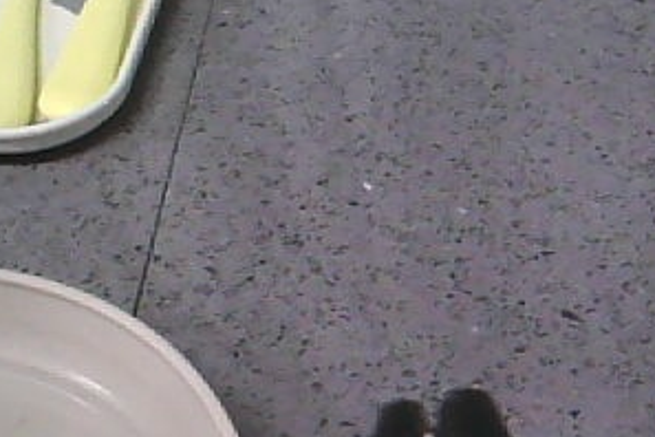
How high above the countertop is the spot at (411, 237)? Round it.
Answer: About 0 cm
